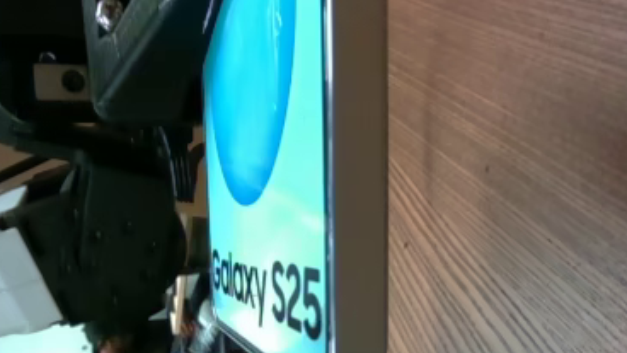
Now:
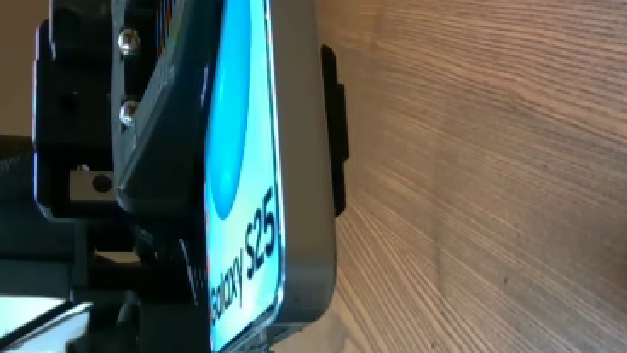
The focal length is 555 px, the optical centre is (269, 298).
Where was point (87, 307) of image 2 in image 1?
[27, 181]
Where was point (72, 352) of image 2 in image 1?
[1, 225]
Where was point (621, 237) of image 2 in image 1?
[618, 110]
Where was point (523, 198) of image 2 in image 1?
[514, 74]
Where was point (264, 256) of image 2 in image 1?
moved
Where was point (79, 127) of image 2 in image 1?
moved
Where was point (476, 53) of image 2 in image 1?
out of view
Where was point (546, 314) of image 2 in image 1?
[526, 203]
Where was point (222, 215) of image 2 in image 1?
moved
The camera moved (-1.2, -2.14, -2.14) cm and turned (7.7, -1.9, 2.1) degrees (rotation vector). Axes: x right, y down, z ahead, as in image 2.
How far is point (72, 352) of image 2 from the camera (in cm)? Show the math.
Same point in image 1: (1, 225)
Lens distortion: small
Corrected for the turn = (1, 225) rotated by (-7.7, 1.9, -2.1) degrees = (24, 310)
Parallax in x = 24 - 72 = -48 px
Pixels from centre = 24 - 269 = -245 px
Depth = (focal length · move right - pixels from centre · move ahead) / parallax = (555 · (-1.2) - (-245) · (-2.14)) / (-48) = (-666 - 524.3) / (-48) = -1190.3 / (-48) = 24.8 cm
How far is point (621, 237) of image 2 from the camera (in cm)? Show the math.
Same point in image 1: (618, 110)
Lens distortion: small
Corrected for the turn = (618, 110) rotated by (-7.7, 1.9, -2.1) degrees = (625, 174)
Parallax in y = 174 - 237 = -63 px
Pixels from centre = 174 - 298 = -124 px
Depth = (focal length · move down - pixels from centre · move ahead) / parallax = (555 · (-2.14) - (-124) · (-2.14)) / (-63) = (-1187.7 - 265.36) / (-63) = -1453.06 / (-63) = 23.1 cm
